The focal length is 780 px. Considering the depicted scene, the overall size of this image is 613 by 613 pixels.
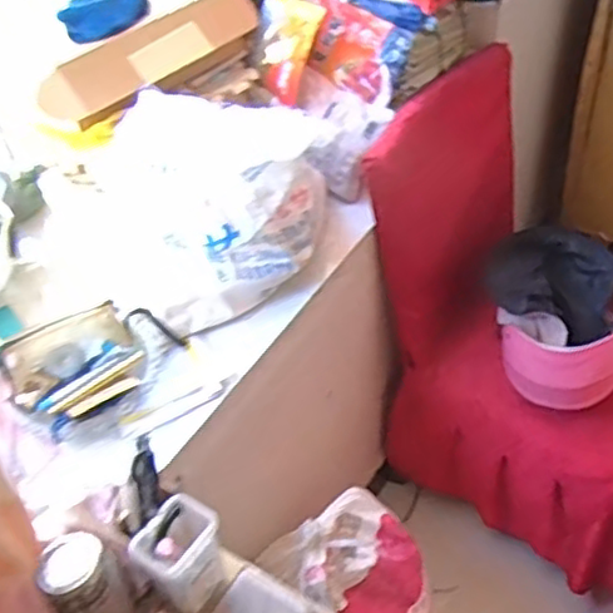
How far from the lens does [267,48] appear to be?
1464 mm

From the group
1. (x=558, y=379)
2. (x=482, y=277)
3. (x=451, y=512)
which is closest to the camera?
(x=558, y=379)

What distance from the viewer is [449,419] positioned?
1559 millimetres

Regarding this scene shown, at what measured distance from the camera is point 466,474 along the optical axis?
162.9cm

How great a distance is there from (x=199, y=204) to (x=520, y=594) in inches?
42.95

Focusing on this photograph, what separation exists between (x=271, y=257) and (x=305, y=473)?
410 millimetres

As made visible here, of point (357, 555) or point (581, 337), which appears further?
point (581, 337)

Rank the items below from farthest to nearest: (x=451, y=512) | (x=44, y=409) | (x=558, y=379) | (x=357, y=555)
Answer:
(x=451, y=512), (x=558, y=379), (x=357, y=555), (x=44, y=409)

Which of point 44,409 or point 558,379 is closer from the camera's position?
point 44,409

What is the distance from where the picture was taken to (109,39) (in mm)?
1176

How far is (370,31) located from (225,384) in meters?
0.676

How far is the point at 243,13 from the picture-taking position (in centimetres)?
132.7

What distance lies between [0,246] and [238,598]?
2.067ft

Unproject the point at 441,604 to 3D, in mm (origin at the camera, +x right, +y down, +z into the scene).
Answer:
(284, 625, 1639)

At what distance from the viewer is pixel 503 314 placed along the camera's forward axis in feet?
4.685

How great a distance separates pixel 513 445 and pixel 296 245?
1.980ft

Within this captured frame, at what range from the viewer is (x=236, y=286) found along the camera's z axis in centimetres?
111.9

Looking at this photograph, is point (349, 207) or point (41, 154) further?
point (41, 154)

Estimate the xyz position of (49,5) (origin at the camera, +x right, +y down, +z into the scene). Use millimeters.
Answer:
(-464, -543, 1406)

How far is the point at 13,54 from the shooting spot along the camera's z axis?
140.8 cm

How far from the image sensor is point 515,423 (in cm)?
139.9

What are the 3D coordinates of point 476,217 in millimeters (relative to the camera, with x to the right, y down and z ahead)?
(317, -165, 1457)

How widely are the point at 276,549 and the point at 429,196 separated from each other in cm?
64.0
